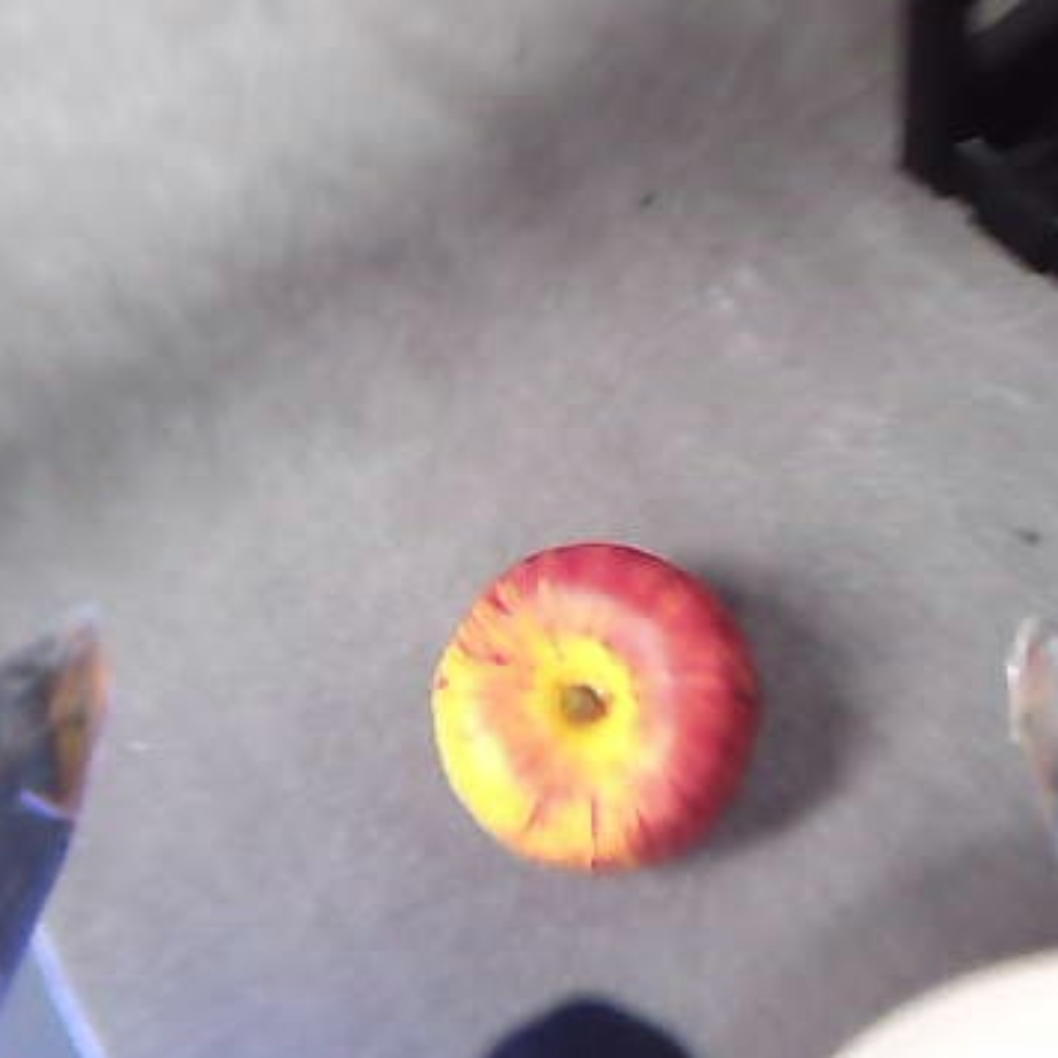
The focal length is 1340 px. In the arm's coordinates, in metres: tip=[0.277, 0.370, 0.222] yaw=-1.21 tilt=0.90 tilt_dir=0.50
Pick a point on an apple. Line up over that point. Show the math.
Apple: pixel (592, 687)
Where the gripper would land: (707, 946)
Gap right in the picture ≈ -0.017 m
Gap up in the picture ≈ 0.041 m
Picture right, in the arm's axes = (cos(yaw), sin(yaw)) = (cos(-1.21), sin(-1.21)) = (0.353, -0.936)
Picture up, in the arm's axes = (-sin(yaw), cos(yaw)) = (0.936, 0.353)
Move = gap right · picture right + gap up · picture up = -0.017 · (0.353, -0.936) + 0.041 · (0.936, 0.353) = (0.032, 0.030) m
New position = tip + move = (0.277, 0.370) + (0.032, 0.030) = (0.309, 0.400) m
Distance to move = √(0.032² + 0.030²) = 0.044 m
Lined up already (within 0.02 m)? 0.044 ≥ 0.02, so no
